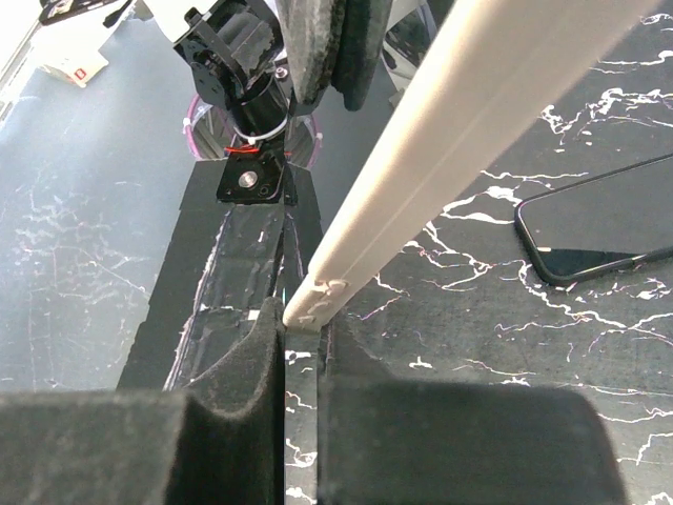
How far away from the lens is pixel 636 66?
407mm

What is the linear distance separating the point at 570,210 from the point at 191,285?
12.99 inches

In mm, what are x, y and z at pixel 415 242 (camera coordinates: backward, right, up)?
(-384, 67, 8)

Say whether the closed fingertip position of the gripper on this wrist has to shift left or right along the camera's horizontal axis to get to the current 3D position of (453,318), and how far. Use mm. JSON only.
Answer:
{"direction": "right", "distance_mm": 98}

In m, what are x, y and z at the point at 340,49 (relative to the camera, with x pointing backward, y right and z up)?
(-0.066, 0.001, 0.029)

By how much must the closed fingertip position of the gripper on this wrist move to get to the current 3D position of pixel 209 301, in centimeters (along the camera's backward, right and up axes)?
(-26.4, -10.6, -2.5)

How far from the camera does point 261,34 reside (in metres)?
0.381

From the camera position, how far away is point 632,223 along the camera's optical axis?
1.085 ft

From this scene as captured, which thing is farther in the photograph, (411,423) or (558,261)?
(558,261)

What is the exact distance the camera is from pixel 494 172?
39.6 cm

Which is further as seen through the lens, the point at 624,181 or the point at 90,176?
the point at 90,176

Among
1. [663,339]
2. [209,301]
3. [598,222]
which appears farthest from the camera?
[209,301]

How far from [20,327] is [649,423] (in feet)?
1.818

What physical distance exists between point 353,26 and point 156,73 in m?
0.638

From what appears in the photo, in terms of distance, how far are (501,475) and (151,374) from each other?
16.15 inches

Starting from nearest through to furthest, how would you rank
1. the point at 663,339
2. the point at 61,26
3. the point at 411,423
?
the point at 411,423, the point at 663,339, the point at 61,26

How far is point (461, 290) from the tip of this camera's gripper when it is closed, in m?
0.230

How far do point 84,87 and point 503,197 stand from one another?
60.0 centimetres

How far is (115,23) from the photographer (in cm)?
70.4

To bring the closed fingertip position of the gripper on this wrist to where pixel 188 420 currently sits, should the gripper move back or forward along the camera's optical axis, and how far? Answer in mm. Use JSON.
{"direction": "back", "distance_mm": 111}

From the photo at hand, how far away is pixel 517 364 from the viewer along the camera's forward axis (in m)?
0.317

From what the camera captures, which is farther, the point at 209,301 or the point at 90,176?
the point at 90,176

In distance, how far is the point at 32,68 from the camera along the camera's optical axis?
0.722 meters

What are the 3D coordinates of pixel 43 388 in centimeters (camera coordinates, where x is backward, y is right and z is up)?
(-41.8, -27.3, -12.7)

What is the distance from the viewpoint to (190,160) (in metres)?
0.510

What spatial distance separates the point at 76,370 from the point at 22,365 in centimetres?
7.0

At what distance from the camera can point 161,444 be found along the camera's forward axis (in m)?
0.033
